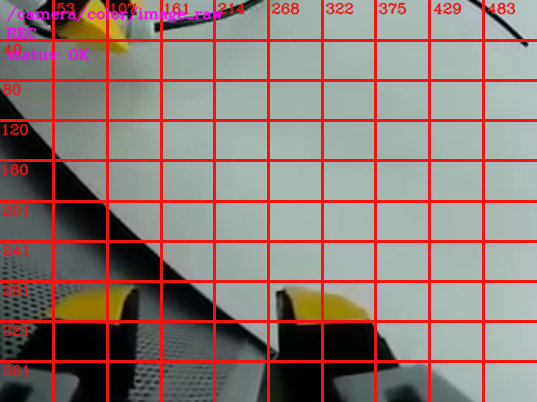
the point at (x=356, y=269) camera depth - 222 millimeters
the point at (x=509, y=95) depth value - 304 millimeters
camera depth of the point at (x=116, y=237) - 211 millimeters
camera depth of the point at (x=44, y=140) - 210 millimeters
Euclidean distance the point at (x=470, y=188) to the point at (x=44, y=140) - 326 millimeters
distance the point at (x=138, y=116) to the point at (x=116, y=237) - 84 millimeters
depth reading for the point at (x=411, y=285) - 225 millimeters
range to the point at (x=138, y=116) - 226 millimeters
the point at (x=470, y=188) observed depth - 258 millimeters
